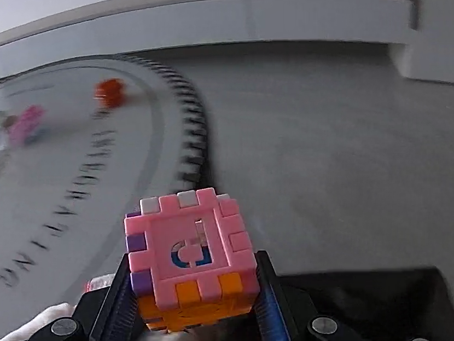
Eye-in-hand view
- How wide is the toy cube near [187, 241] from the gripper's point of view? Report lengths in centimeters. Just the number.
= 4
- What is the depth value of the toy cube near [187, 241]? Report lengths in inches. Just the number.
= 4
